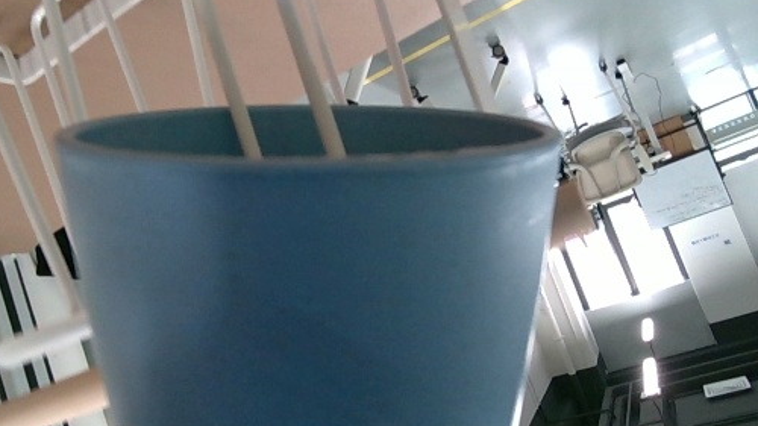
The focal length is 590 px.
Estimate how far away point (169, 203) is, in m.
0.063
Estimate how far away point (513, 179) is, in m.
0.068
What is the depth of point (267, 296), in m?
0.065
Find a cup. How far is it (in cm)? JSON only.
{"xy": [310, 343], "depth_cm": 6.8}
